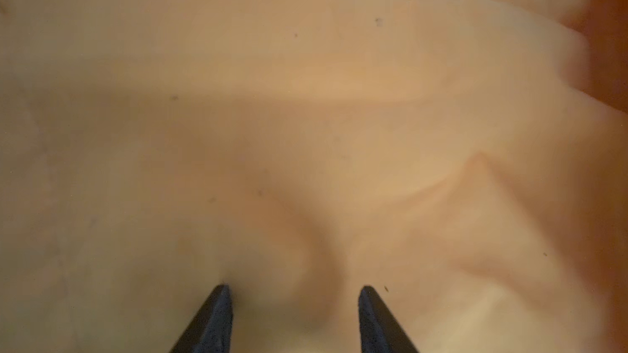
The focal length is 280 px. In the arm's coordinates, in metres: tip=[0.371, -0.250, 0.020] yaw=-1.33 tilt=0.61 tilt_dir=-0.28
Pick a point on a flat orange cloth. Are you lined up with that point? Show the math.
Flat orange cloth: pixel (289, 89)
Spot straight below the gripper: (291, 301)
Gap right in the picture ≈ 0.000 m
Gap up in the picture ≈ 0.070 m
Picture right, in the arm's axes = (cos(yaw), sin(yaw)) = (cos(-1.33), sin(-1.33)) = (0.238, -0.971)
Picture up, in the arm's axes = (-sin(yaw), cos(yaw)) = (0.971, 0.238)
Move = gap right × picture right + gap up × picture up = 0.000 × (0.238, -0.971) + 0.070 × (0.971, 0.238) = (0.068, 0.017) m
Target = tip + move = (0.371, -0.250) + (0.068, 0.017) = (0.439, -0.233) m
Length of the move = √(0.068² + 0.017²) = 0.070 m
Lined up (within 0.02 m)? 0.070 ≥ 0.02, so no
